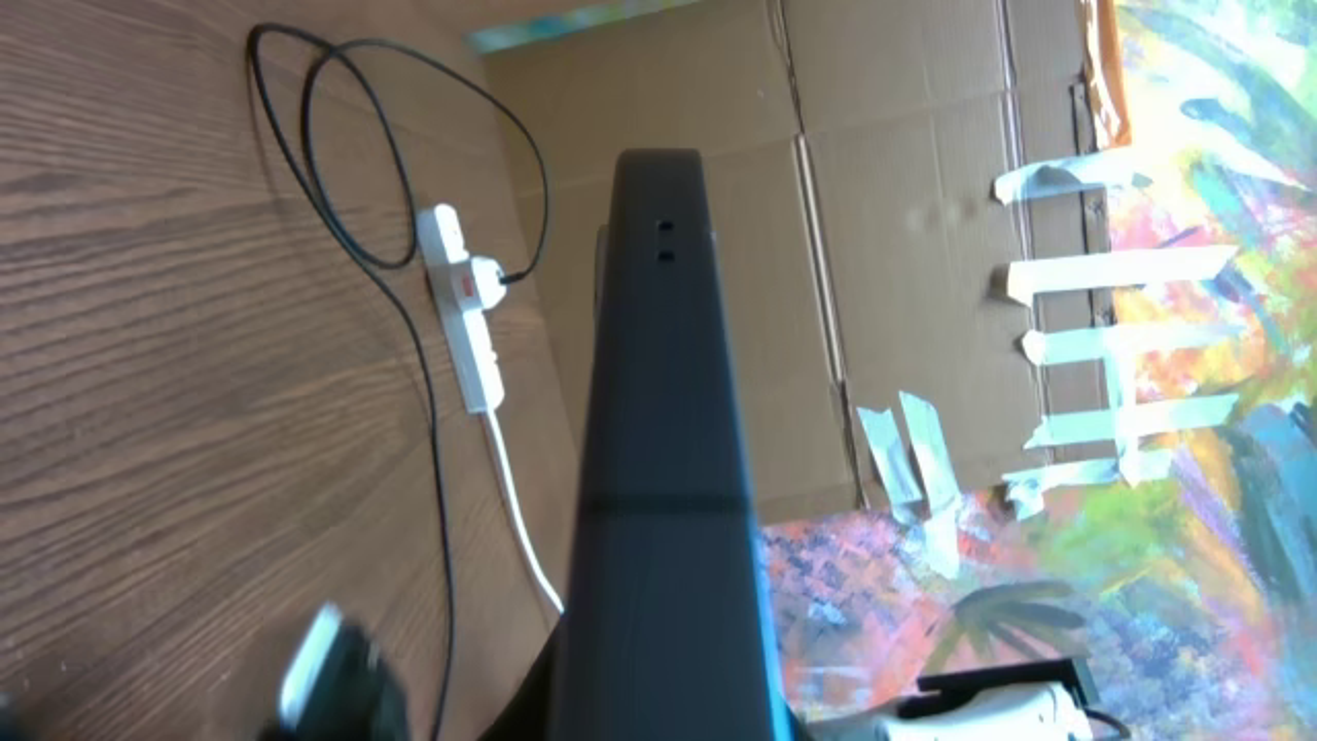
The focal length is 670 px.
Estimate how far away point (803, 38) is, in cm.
95.3
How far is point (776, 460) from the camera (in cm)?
108.4
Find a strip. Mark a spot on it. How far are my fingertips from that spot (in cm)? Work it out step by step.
Where the fingertips would meet: at (653, 608), depth ≈ 9.5 cm
Strip: at (1173, 264), depth ≈ 100.1 cm
Forward = object depth − fingertip depth = 100.1 − 9.5 = 90.6 cm
Right of the fingertips ≈ 77.8 cm
Down from the fingertips ≈ -19.6 cm
Straight-line distance = √(forward² + right² + down²) = √(90.6² + 77.8² + (-19.6)²) = 121.0 cm
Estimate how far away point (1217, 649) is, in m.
1.122
